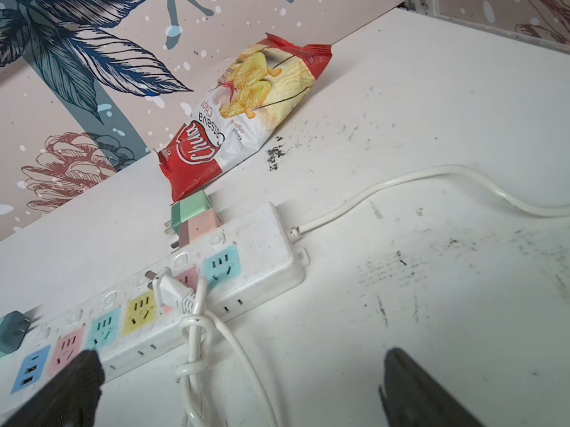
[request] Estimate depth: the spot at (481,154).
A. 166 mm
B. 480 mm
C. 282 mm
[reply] C
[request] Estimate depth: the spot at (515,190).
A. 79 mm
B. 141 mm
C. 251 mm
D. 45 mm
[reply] C
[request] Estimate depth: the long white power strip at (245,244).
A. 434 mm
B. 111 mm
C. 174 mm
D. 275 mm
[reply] D
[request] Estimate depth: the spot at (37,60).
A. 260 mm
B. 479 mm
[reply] B
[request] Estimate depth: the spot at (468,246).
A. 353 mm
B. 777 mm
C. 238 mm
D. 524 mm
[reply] C
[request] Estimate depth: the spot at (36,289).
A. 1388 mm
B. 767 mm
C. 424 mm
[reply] C
